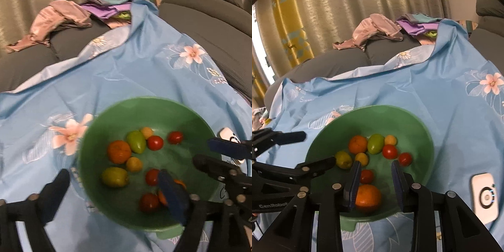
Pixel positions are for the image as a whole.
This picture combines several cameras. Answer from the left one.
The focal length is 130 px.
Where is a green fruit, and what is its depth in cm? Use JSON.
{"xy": [136, 142], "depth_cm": 22.6}
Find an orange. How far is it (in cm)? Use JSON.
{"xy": [119, 151], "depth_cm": 21.4}
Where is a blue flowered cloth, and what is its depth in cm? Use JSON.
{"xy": [30, 125], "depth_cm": 31.4}
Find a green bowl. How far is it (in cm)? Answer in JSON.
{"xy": [136, 99], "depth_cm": 21.9}
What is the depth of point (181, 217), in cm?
6.2
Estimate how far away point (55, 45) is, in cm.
38.3
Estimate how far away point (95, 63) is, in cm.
43.8
